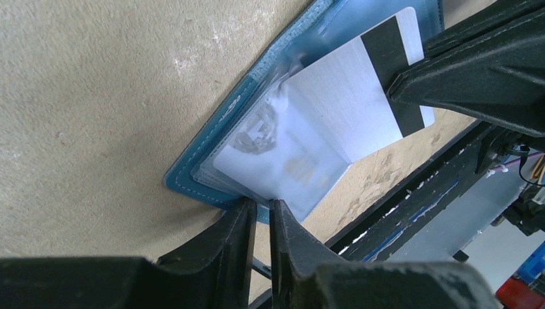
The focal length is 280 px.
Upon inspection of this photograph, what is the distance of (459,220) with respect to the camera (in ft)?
1.69

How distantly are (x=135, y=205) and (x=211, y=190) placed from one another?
3.3cm

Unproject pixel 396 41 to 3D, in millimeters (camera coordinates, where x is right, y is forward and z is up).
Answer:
(48, 107, 44)

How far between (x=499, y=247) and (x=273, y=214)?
286.1cm

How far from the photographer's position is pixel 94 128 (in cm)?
9.3

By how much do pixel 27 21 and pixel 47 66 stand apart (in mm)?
11

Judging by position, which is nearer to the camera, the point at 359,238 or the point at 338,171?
the point at 338,171

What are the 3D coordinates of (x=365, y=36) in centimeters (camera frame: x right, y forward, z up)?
(3.5, 10.5, 4.4)

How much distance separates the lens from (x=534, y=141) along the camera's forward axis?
36.0cm

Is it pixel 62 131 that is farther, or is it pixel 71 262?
pixel 62 131

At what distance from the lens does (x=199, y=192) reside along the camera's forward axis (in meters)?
0.13

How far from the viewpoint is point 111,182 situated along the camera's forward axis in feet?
0.35

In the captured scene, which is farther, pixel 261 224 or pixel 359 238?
pixel 359 238

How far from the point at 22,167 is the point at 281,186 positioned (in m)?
0.10

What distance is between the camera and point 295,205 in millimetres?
163

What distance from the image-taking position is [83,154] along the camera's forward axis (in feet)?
0.31

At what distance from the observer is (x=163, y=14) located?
0.284 ft
